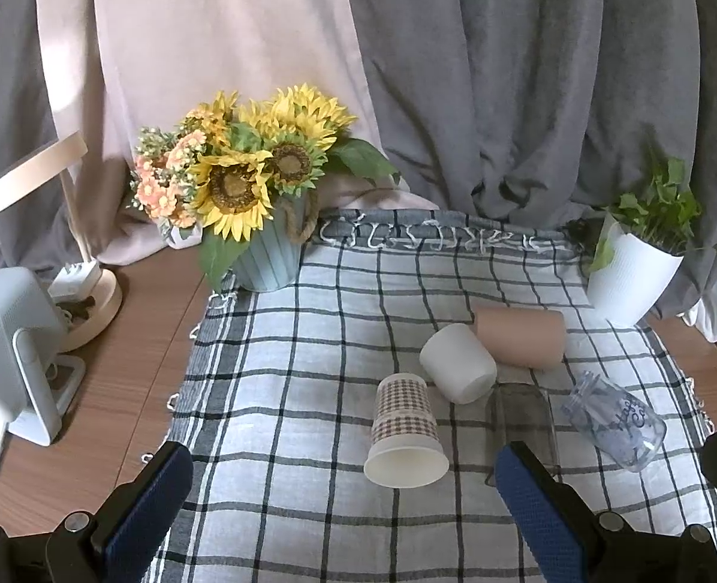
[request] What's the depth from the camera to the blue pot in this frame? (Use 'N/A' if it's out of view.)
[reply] 19 in
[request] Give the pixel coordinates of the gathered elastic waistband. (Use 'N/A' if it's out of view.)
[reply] N/A
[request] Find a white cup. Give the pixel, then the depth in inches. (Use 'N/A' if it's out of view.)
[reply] (456, 363), 14 in
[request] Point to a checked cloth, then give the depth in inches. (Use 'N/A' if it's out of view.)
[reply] (287, 532), 11 in
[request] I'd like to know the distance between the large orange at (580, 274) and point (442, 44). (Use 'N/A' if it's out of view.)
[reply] N/A
